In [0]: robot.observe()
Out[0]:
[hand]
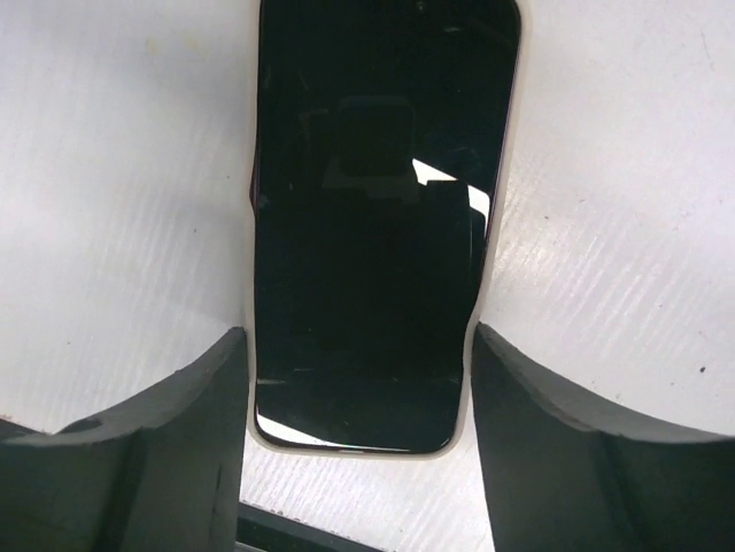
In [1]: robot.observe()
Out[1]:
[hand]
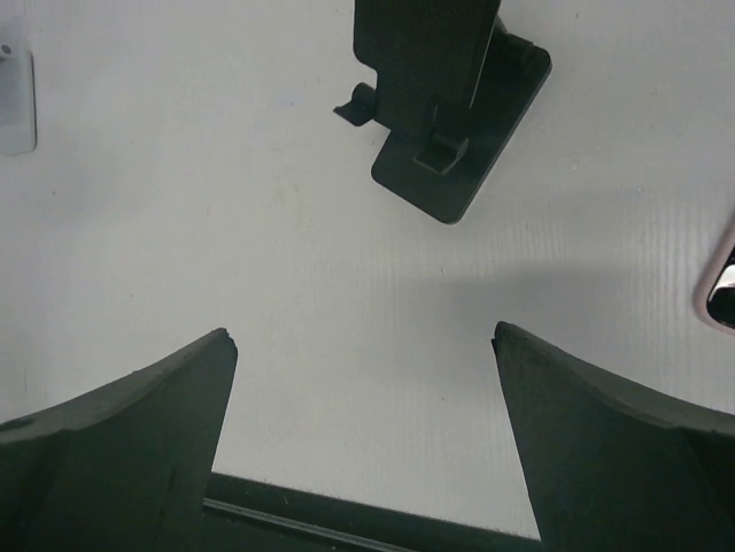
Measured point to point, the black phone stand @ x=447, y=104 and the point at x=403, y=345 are 16.2cm apart.
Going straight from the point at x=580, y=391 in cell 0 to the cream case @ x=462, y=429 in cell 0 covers 8.4cm.
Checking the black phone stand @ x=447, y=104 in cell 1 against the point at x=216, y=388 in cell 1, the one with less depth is the point at x=216, y=388 in cell 1.
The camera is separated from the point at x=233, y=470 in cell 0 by 11.0cm.
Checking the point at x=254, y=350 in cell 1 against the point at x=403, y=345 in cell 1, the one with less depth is the point at x=403, y=345 in cell 1.
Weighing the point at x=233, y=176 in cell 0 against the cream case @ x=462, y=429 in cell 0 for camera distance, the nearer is the point at x=233, y=176 in cell 0.
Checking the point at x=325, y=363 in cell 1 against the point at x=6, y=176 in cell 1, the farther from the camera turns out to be the point at x=6, y=176 in cell 1.
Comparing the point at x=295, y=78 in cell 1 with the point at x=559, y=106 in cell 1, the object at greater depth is the point at x=295, y=78 in cell 1.
